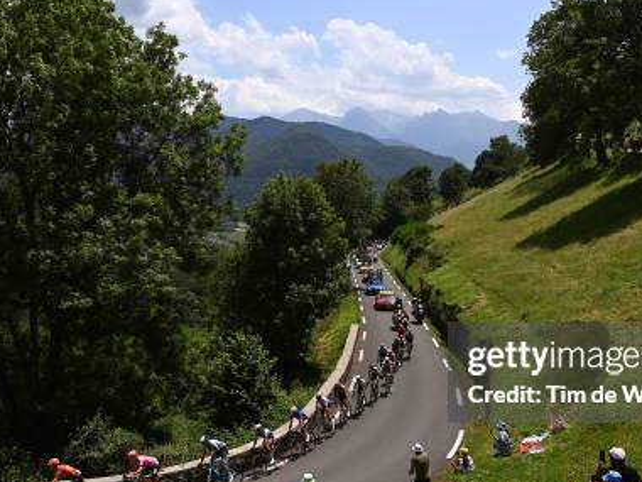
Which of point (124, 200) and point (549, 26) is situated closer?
point (124, 200)

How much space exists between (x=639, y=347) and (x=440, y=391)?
10.1 meters

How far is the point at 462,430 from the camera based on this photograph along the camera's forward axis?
2631cm

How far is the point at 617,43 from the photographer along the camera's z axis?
39.6 metres

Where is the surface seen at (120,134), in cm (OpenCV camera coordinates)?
(-739, -393, 2735)

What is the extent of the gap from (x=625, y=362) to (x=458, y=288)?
63.9 ft

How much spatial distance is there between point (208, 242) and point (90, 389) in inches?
289

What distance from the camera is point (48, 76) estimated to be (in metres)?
23.2

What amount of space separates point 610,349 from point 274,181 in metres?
25.3

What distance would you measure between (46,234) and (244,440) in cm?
947

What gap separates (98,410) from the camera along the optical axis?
24.5 meters

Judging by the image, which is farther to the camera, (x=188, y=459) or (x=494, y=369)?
(x=494, y=369)

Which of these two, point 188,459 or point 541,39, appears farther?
point 541,39

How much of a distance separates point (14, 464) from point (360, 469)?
403 inches

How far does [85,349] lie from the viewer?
27706 millimetres

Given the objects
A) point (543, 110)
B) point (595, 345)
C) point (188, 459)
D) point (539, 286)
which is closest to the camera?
point (188, 459)

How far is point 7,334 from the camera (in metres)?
27.9

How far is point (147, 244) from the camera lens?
2564cm

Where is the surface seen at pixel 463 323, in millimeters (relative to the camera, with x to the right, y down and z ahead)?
(7462, 4330, 37478)

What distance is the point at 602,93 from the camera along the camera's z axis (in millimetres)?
42253

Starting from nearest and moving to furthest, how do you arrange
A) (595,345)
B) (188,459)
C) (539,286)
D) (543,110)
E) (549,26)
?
(188,459) → (595,345) → (539,286) → (549,26) → (543,110)

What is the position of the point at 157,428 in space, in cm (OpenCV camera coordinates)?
(-595, 688, 2672)

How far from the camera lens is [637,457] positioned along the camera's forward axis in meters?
15.7
